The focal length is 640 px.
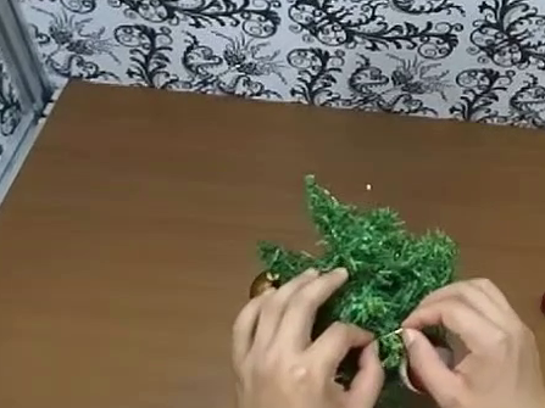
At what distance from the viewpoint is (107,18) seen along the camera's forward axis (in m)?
0.894

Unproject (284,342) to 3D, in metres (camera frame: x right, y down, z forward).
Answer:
(0.010, 0.095, 0.448)

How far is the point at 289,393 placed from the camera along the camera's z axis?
1.424 feet

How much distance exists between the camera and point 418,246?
1.770 ft

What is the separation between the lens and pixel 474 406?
0.439 metres

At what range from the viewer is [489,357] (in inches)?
17.04

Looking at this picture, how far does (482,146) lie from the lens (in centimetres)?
90.4

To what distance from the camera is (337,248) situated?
0.492 m

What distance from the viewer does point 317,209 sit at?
0.488 m

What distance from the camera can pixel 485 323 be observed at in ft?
1.463
